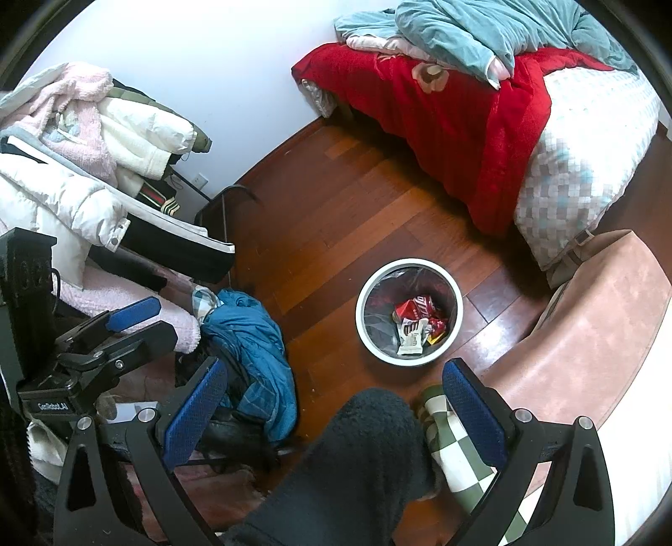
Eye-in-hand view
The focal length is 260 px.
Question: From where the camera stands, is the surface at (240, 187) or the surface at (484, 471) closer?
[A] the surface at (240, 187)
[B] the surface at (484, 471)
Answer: B

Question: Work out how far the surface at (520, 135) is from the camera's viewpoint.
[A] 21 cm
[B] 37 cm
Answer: B

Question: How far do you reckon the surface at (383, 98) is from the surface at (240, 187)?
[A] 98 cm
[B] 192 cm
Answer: A

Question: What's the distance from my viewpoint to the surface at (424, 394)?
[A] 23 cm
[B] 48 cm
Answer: B

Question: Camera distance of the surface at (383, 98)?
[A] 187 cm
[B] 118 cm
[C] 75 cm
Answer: C

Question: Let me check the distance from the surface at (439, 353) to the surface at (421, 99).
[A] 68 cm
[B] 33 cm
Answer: A

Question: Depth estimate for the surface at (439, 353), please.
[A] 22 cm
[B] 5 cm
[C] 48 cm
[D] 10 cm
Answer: C

